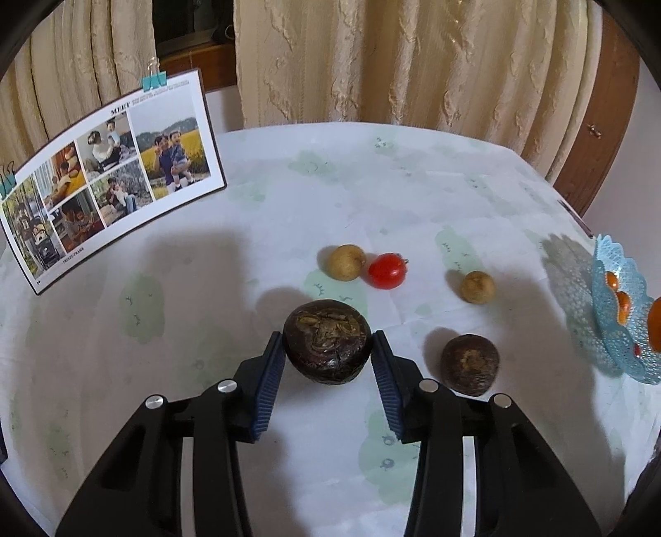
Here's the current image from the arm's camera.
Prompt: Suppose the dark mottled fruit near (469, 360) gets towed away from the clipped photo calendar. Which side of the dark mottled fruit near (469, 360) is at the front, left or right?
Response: right

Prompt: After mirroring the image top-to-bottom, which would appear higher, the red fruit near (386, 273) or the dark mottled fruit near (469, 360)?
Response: the dark mottled fruit

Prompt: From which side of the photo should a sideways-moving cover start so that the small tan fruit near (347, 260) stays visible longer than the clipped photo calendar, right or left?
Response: left

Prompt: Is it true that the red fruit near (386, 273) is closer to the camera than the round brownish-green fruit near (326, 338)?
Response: no

